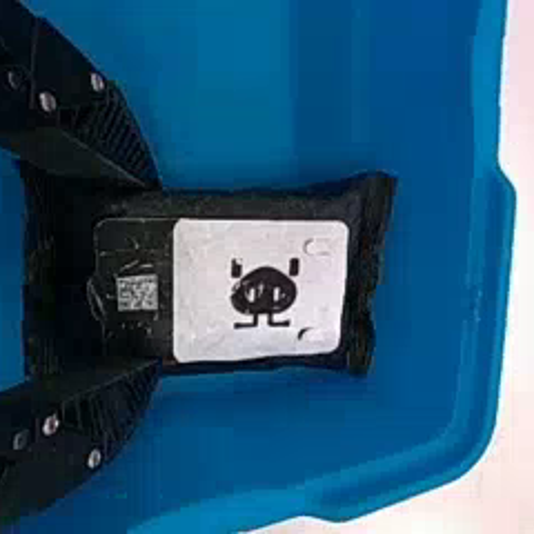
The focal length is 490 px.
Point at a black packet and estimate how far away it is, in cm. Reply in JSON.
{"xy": [216, 283], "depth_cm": 17.4}
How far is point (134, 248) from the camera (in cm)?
16.1
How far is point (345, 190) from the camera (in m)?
0.20
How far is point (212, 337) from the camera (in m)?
0.18
